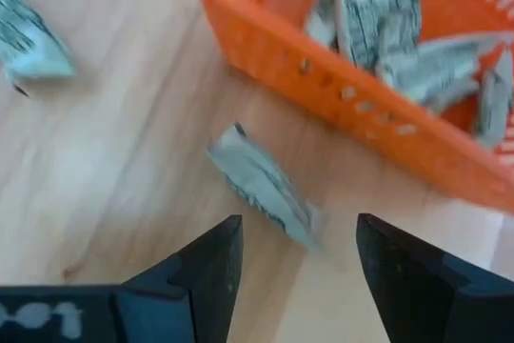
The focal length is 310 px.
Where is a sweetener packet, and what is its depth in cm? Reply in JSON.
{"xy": [257, 179], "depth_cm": 11.6}
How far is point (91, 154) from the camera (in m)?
0.111
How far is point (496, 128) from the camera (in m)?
0.124
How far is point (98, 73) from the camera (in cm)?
11.3
